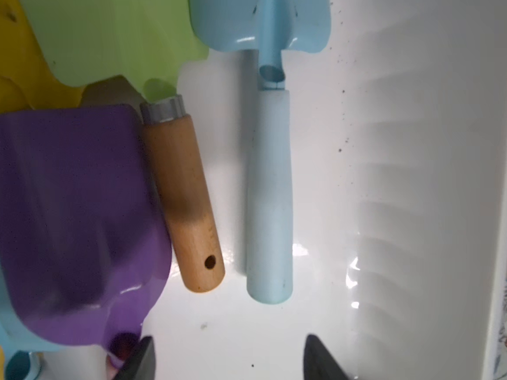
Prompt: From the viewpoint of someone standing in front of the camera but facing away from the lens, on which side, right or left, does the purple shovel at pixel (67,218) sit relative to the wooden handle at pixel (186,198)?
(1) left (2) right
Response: 1

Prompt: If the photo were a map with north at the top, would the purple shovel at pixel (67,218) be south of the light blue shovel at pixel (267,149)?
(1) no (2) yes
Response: 2

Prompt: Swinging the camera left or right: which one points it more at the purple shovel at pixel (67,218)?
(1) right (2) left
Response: 2

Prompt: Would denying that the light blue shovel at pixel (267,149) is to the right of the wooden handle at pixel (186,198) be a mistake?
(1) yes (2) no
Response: 1

